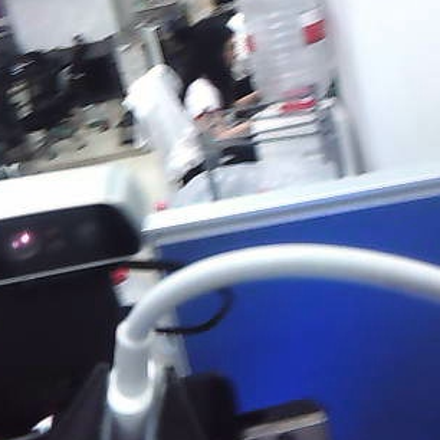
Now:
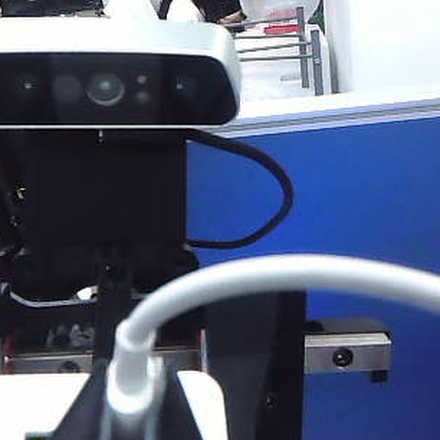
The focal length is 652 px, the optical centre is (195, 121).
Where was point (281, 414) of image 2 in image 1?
moved
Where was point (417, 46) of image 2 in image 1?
[432, 113]
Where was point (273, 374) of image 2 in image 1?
moved
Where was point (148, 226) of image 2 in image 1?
moved
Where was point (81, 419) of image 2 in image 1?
on the gripper
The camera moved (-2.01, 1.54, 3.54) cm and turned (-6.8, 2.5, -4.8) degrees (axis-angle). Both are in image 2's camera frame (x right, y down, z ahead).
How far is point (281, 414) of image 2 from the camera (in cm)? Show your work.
Same point in image 1: it moved, so can't triangulate
Depth: about 17.8 cm
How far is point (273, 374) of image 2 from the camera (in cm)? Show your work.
Same point in image 1: it moved, so can't triangulate
Depth: about 17.6 cm
